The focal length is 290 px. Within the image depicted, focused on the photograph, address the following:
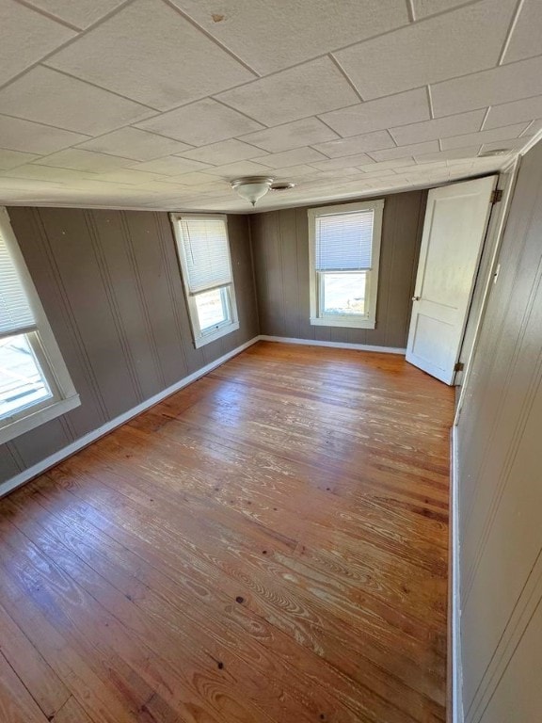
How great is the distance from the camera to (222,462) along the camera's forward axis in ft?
8.00

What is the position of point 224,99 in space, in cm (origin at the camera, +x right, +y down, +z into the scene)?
(-13, -76, 83)

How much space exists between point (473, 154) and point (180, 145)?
1.77 meters

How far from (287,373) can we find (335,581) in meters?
2.57

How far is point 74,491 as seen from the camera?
2266 millimetres

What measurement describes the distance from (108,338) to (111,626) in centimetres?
227

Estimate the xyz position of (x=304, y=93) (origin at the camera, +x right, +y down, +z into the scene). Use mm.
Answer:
(97, -774, 831)

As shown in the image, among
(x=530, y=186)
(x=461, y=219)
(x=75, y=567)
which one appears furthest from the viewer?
(x=461, y=219)

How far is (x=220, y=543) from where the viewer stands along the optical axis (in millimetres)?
1788

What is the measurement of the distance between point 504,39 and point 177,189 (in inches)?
78.8

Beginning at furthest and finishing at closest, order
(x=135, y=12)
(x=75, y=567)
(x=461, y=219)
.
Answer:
(x=461, y=219)
(x=75, y=567)
(x=135, y=12)

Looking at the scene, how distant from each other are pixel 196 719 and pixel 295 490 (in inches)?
46.6

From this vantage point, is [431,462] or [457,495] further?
[431,462]

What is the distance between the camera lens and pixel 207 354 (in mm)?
4117

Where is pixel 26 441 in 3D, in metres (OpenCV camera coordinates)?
(-2.01, 0.66, 2.37)

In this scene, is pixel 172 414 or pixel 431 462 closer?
pixel 431 462

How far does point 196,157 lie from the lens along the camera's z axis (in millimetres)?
1355

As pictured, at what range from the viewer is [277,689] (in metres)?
1.19

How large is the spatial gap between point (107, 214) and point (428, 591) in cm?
371

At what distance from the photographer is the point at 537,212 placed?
1223 millimetres

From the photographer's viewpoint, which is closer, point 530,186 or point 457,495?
point 530,186

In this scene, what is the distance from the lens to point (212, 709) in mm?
1155

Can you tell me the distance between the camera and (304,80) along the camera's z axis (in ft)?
2.50
